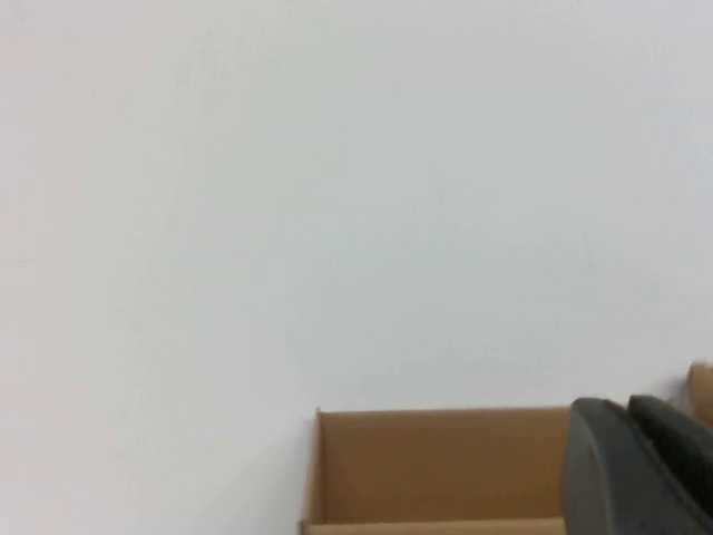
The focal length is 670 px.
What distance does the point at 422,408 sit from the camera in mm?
607

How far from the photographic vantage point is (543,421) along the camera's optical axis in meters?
0.596

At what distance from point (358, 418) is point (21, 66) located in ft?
1.384

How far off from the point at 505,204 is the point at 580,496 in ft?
1.653

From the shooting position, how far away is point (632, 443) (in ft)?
0.306

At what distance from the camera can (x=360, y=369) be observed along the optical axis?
603 millimetres

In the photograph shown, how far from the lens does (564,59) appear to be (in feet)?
1.907

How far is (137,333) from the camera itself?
0.599m

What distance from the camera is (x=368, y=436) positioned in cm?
60.3

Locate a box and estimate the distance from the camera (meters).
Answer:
[446,468], 0.603 meters

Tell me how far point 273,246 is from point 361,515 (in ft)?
0.835

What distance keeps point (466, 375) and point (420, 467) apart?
0.303ft

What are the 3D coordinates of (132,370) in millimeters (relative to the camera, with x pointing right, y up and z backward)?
(-196, -84, -602)

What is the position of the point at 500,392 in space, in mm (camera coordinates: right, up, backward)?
(133, -105, -606)

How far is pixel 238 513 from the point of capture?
0.616m
